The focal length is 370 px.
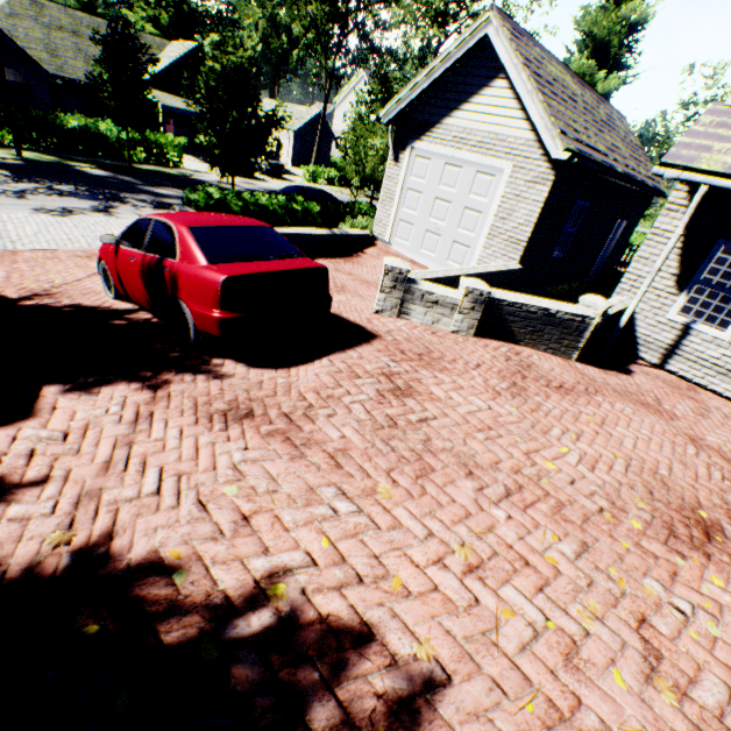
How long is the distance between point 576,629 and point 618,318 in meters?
7.18

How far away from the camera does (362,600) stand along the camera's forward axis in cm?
244

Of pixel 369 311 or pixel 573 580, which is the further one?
pixel 369 311

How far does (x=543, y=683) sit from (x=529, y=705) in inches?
6.9

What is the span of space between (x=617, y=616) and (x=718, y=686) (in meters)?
0.61

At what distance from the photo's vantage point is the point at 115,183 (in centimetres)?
1761

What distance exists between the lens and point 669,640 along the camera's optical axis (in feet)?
8.64

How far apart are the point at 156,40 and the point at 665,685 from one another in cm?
4622

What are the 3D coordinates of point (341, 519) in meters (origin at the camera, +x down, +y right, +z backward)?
(1.21, -0.19, -2.92)

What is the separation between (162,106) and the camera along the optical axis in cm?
2695

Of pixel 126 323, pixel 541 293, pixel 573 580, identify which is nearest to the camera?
pixel 573 580

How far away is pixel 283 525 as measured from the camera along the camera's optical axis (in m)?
2.77

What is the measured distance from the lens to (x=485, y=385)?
5166 millimetres

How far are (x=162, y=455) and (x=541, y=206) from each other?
942 cm

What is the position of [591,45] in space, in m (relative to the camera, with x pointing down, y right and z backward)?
(-16.21, 11.50, -18.89)

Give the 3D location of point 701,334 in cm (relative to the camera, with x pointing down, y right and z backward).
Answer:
(-61, 661, -735)

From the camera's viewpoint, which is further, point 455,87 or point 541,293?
point 541,293

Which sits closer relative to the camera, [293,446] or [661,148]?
[293,446]

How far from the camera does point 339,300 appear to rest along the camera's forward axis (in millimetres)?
7358

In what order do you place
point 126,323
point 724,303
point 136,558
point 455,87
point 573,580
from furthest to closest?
point 455,87 → point 724,303 → point 126,323 → point 573,580 → point 136,558

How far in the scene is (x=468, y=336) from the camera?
6.48 meters

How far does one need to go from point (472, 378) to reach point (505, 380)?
56cm

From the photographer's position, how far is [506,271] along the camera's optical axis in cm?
917
